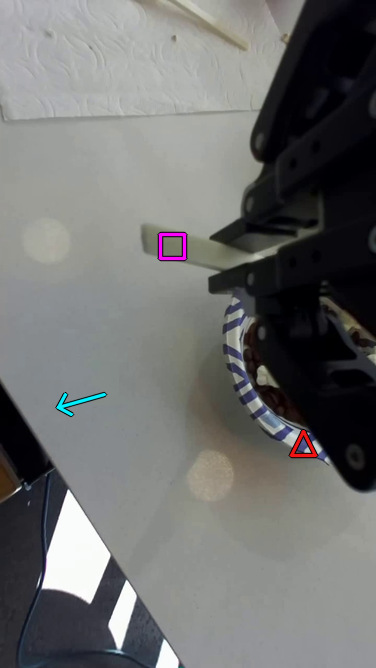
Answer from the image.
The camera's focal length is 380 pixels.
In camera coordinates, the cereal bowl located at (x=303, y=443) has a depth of 23 centimetres.
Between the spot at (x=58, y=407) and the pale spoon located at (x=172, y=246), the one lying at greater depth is the spot at (x=58, y=407).
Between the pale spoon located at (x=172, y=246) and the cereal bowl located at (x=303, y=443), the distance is 15 centimetres.
